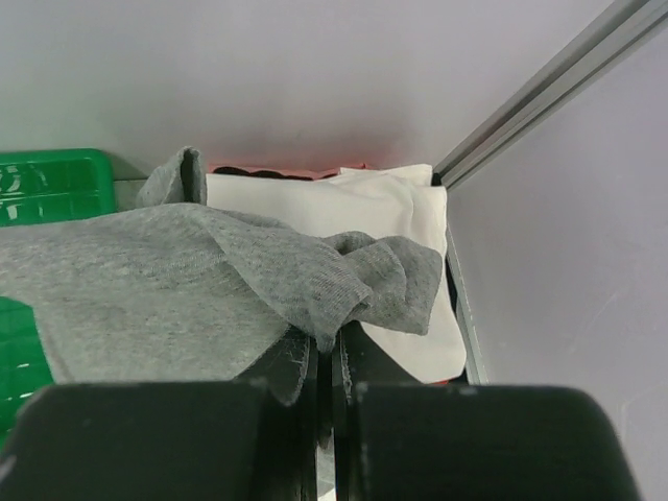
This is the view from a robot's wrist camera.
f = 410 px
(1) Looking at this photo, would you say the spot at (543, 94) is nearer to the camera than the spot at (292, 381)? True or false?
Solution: False.
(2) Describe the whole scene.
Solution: A dark two-jaw gripper pinches a piece of grey fabric in front of a stack of folded cloth with a white piece on top. Part of a green plastic basket shows at the left. Pale, plain surfaces surround the items, with a metallic strip running diagonally at the upper right.
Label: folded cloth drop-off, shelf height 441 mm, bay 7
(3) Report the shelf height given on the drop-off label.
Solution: 441 mm
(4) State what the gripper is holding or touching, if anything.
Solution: A piece of grey fabric.
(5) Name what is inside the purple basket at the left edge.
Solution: The basket is green, not purple.
